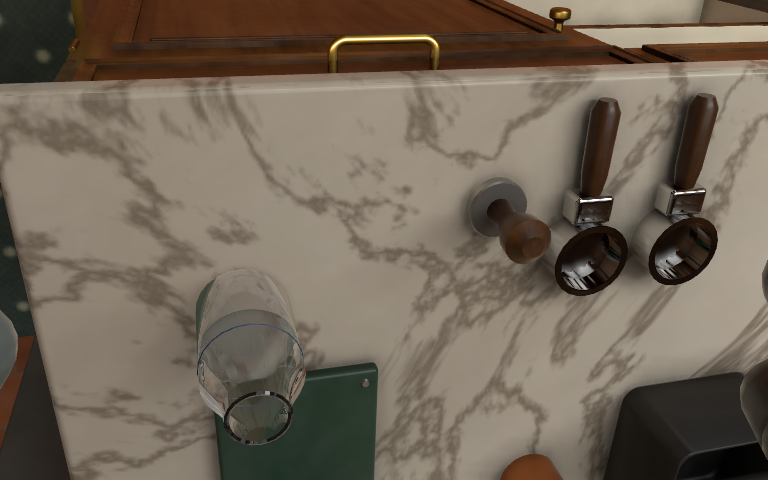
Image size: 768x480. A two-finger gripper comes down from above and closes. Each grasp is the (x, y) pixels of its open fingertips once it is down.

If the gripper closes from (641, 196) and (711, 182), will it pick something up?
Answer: Yes

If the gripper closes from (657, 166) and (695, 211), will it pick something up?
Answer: No

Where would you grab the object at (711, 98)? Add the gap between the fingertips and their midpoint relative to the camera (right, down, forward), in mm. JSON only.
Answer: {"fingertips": [[650, 190], [703, 184]], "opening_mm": 59, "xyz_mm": [286, -51, 685]}

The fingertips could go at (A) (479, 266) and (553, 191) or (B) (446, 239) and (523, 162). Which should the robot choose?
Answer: A

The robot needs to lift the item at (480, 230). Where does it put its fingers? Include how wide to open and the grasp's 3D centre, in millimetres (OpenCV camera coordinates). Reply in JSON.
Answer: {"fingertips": [[487, 253], [543, 203]], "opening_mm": 63, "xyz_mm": [112, -10, 602]}

